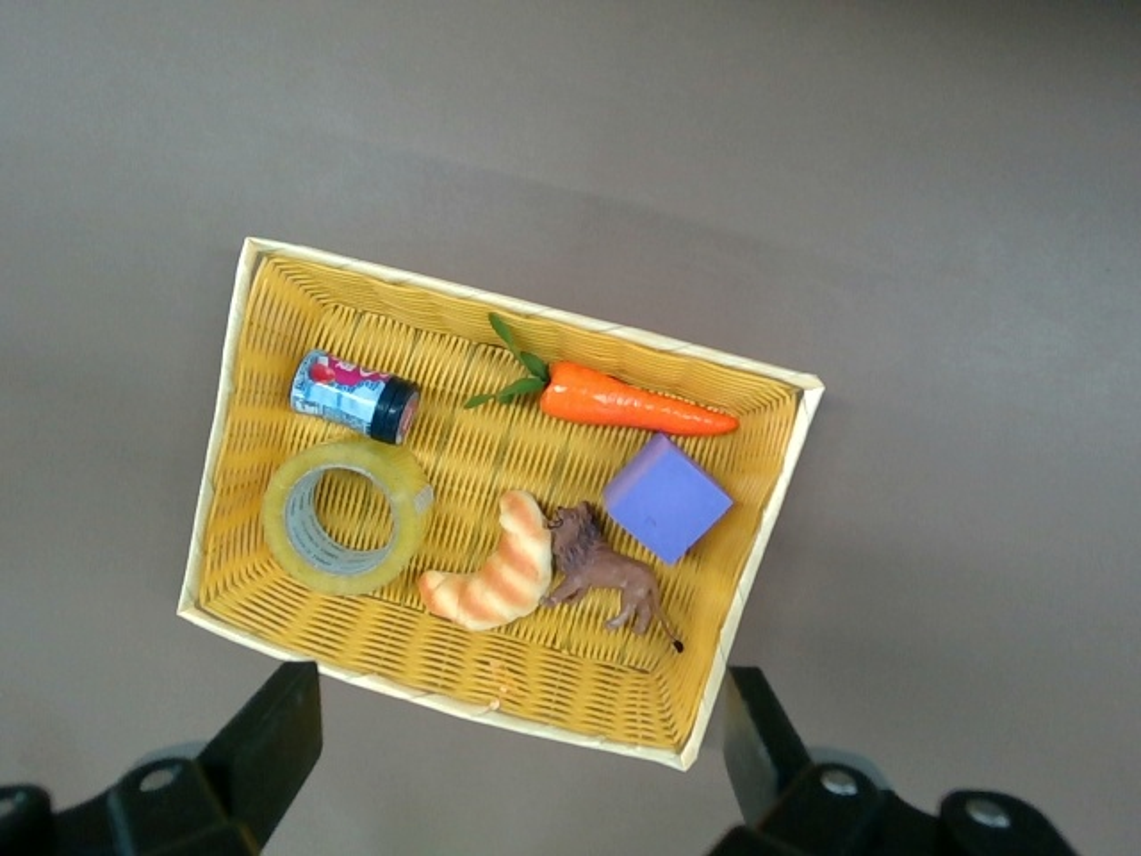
Operator: How wide is the tape, for grasping purposes? Measure in cm. Tell me briefly.
Robot: My estimate is 11.6cm.
Operator: What's the yellow basket's width? Measure in cm. Tell me briefly.
Robot: My estimate is 38.2cm.
Operator: Say the depth of the yellow basket. Measure in cm. Tell me briefly.
Robot: 52.1cm from the camera.
